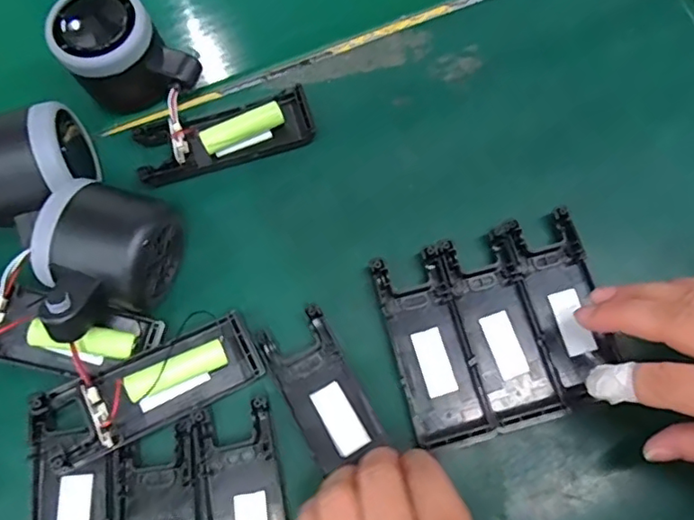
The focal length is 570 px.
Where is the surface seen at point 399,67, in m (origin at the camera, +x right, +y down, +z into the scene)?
(0.033, -0.122, 0.362)

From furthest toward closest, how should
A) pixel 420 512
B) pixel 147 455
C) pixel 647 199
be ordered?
pixel 647 199, pixel 147 455, pixel 420 512

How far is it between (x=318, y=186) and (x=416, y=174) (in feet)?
0.194

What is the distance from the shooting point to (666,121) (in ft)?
1.129

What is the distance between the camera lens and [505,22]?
0.371 meters

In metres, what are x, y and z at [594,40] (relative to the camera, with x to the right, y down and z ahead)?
(0.159, -0.141, 0.358)

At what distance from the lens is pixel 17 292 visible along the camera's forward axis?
0.304 m

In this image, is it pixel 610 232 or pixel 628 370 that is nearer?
pixel 628 370

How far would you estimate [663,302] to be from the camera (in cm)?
24.4

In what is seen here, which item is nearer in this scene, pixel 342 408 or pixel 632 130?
pixel 342 408

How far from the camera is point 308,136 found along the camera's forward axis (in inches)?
13.31

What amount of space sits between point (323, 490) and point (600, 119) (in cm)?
26.9

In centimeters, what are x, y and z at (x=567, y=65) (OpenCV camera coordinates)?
(14.0, -12.3, 35.4)

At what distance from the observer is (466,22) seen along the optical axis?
37.5 centimetres

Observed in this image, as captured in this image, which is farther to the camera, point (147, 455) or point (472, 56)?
point (472, 56)

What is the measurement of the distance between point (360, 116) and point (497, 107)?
0.282 ft

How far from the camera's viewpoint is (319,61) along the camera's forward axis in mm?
377

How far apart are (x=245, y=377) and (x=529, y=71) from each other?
252 mm

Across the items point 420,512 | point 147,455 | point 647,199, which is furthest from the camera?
point 647,199

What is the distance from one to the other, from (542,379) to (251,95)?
24.2cm

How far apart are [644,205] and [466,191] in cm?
10.6

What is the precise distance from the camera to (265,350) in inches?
11.98

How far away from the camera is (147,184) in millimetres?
333
